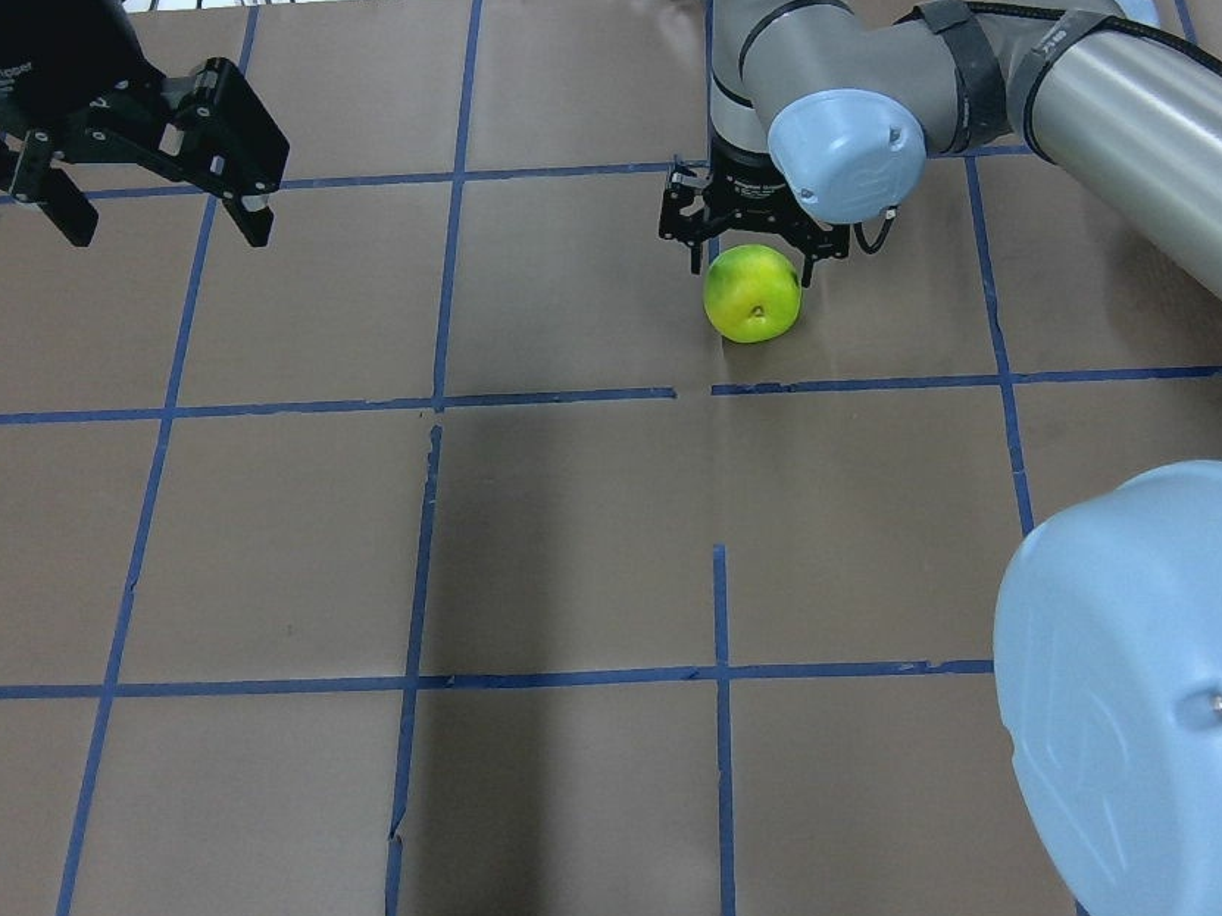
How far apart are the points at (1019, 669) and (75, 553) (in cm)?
82.7
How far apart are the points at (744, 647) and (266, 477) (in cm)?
42.9
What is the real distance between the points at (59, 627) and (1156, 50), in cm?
88.1
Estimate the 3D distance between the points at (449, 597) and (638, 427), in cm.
20.8
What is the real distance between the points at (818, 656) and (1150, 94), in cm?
47.3
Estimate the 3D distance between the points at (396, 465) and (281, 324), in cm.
18.9
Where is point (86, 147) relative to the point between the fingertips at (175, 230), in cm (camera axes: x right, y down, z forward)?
-0.4, -2.4, -7.1
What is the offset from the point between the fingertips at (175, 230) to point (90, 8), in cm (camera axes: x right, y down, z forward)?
3.4, -6.2, -13.1
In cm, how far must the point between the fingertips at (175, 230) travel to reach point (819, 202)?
33.6
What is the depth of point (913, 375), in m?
0.877
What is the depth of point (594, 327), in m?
0.916
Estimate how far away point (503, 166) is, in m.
0.995
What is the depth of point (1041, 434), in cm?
85.3
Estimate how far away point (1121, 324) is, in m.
0.891
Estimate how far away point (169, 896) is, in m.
0.742
